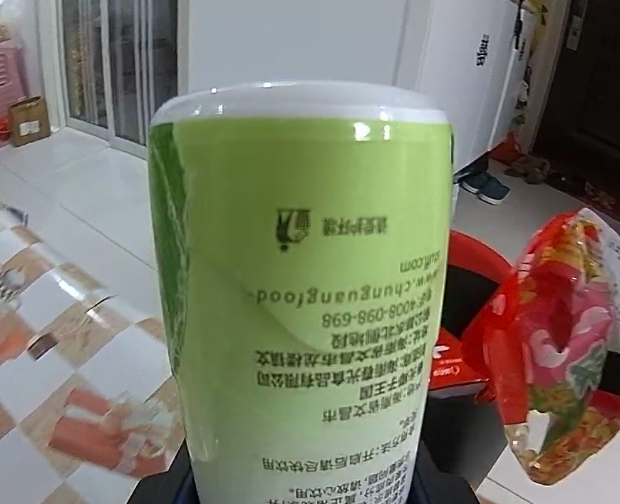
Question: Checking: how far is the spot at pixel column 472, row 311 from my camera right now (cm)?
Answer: 45.9

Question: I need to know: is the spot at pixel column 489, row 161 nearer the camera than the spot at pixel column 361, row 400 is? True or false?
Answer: false

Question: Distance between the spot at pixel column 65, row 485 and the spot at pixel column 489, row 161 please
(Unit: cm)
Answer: 260.7

